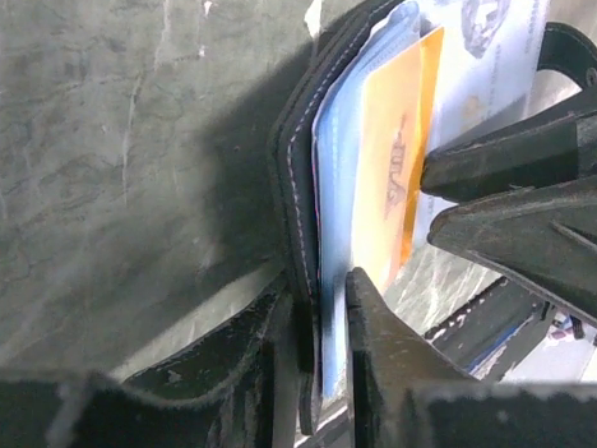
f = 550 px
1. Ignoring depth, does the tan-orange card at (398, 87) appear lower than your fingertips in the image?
No.
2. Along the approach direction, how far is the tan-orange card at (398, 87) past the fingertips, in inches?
1.5 inches.
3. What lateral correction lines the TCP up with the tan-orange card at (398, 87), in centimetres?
Right 2.0 centimetres.
